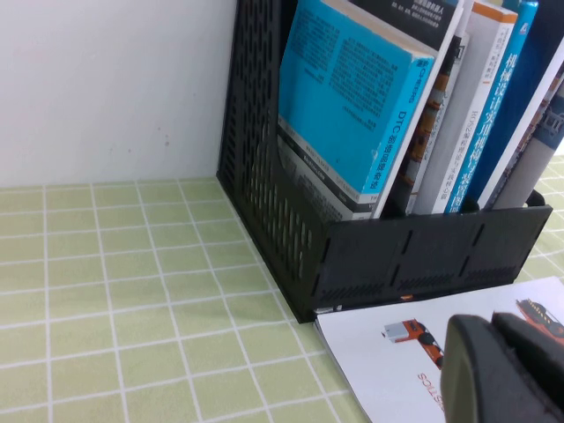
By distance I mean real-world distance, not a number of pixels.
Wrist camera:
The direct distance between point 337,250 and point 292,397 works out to 12 centimetres.
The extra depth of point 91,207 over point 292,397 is 17 centimetres.
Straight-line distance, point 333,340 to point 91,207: 30 centimetres.
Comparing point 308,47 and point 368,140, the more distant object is point 308,47.
